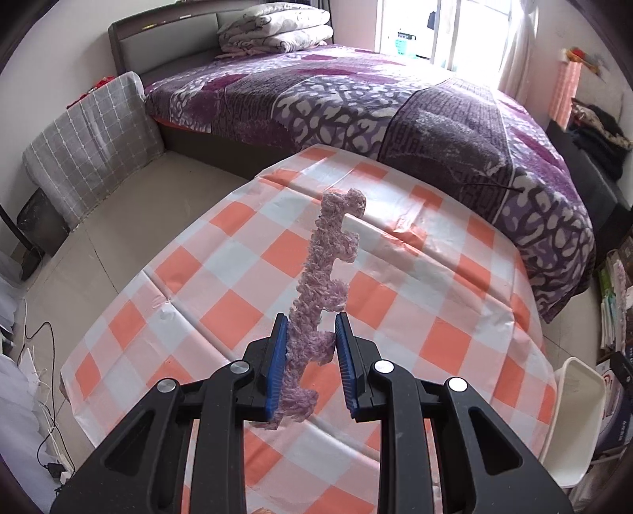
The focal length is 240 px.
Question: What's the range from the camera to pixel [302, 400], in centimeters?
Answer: 10.9 centimeters

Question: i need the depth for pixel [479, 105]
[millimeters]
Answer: 539 millimeters

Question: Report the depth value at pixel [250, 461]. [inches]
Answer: 7.0 inches

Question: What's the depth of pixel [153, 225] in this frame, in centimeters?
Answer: 75.0 centimeters

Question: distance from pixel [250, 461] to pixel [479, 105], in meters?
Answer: 1.018 meters

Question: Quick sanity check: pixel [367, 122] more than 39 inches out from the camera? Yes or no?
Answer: no

